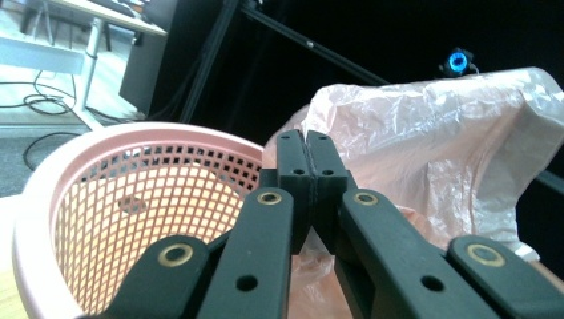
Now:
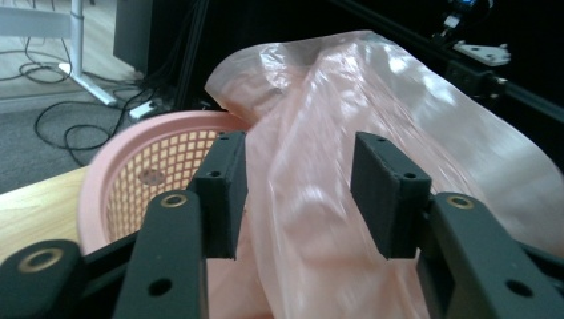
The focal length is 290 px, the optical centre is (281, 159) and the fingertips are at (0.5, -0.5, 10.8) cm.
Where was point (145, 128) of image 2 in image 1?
[128, 131]
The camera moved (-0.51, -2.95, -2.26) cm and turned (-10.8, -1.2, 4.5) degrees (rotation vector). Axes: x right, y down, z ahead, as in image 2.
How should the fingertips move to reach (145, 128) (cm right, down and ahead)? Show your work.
In image 1: (128, 131)
Lens distortion: small
With the camera's turn undone = (128, 131) rotated by (10.8, 1.2, -4.5) degrees = (127, 87)
Shift in y = 87 - 128 = -41 px
Pixels from centre = 87 - 159 = -72 px
Depth = (focal length · move down - pixels from centre · move ahead) / shift = (290 · (-2.95) - (-72) · (-2.26)) / (-41) = (-855.5 - 162.72) / (-41) = -1018.22 / (-41) = 24.8 cm
Right of the camera = (x - centre x) · depth / focal length = (145 - 281) · 24.8 / 290 = -11.6 cm
Down from the camera = (y - centre y) · depth / focal length = (128 - 159) · 24.8 / 290 = -2.7 cm
Offset = (right, down, depth) - fingertips = (-11.6, -2.7, 24.8) - (0.5, -0.5, 10.8) = (-12.1, -2.2, 14.0) cm
Would closing now pinch that exact spot? no
